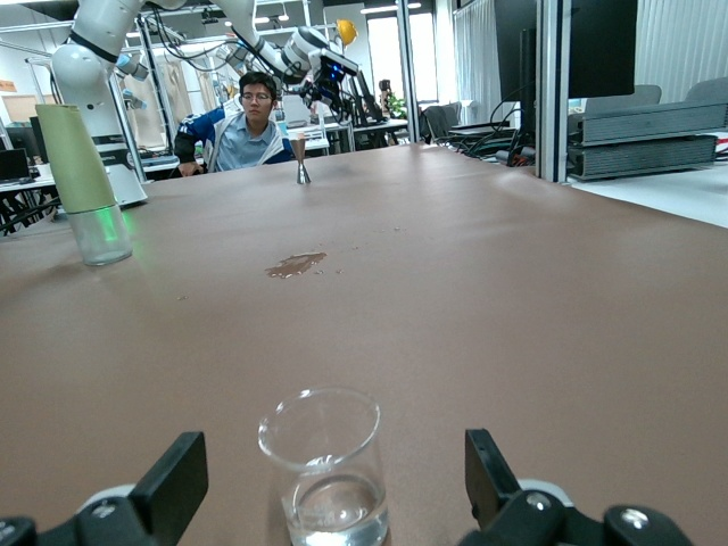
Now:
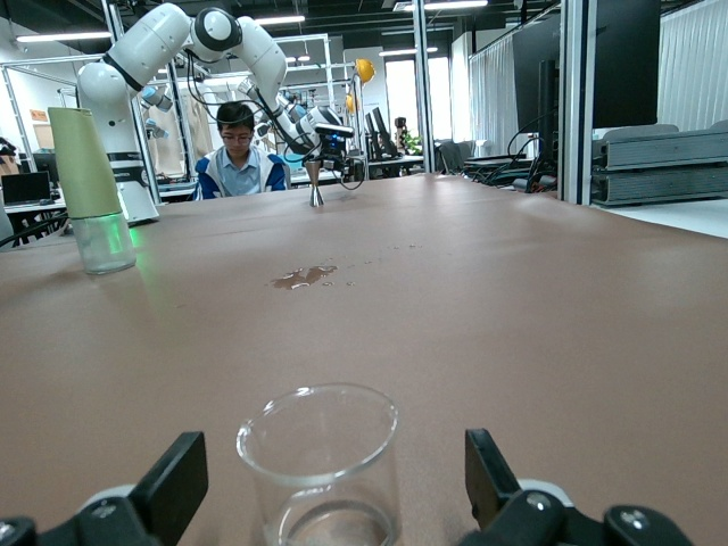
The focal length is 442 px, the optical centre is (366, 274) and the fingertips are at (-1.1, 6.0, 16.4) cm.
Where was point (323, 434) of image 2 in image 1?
[323, 427]
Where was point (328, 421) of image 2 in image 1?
[327, 416]
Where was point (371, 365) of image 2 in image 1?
[361, 355]
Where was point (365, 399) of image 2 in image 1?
[357, 399]
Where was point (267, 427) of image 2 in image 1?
[279, 424]
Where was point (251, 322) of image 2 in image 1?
[250, 314]
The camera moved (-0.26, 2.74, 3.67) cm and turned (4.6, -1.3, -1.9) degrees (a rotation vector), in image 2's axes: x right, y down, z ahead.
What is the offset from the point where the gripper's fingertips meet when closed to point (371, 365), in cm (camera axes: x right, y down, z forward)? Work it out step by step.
Same point in image 1: (361, 355)
Lens distortion: small
Corrected for the turn = (361, 355) rotated by (-4.6, 1.3, 1.9) degrees = (368, 392)
Disparity in y = 392 - 365 = 27 px
Pixels from centre = 392 - 274 = 118 px
Depth = (focal length * move down - pixels from centre * move ahead) / disparity = (442 * 2.74 - 118 * 3.67) / 27 = (1211.08 - 433.06) / 27 = 778.02 / 27 = 28.8 cm
Right of the camera = (x - centre x) * depth / focal length = (371 - 366) * 28.8 / 442 = 0.3 cm
Down from the camera = (y - centre y) * depth / focal length = (365 - 274) * 28.8 / 442 = 5.9 cm
Offset = (right, down, depth) - fingertips = (0.3, 5.9, 28.8) - (-1.1, 6.0, 16.4) = (1.4, -0.1, 12.4) cm
If I closed now, would that point be between the fingertips? no
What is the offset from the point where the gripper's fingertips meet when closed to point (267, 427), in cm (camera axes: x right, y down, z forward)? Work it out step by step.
Same point in image 1: (279, 424)
Lens distortion: small
Corrected for the turn = (279, 424) rotated by (-4.6, 1.3, 1.9) degrees = (281, 461)
Disparity in y = 461 - 427 = 34 px
Pixels from centre = 461 - 274 = 187 px
Depth = (focal length * move down - pixels from centre * move ahead) / disparity = (442 * 2.74 - 187 * 3.67) / 34 = (1211.08 - 686.29) / 34 = 524.79 / 34 = 15.4 cm
Right of the camera = (x - centre x) * depth / focal length = (267 - 366) * 15.4 / 442 = -3.4 cm
Down from the camera = (y - centre y) * depth / focal length = (427 - 274) * 15.4 / 442 = 5.3 cm
Offset = (right, down, depth) - fingertips = (-3.4, 5.3, 15.4) - (-1.1, 6.0, 16.4) = (-2.3, -0.7, -1.0) cm
If I closed now, would that point be between the fingertips? maybe
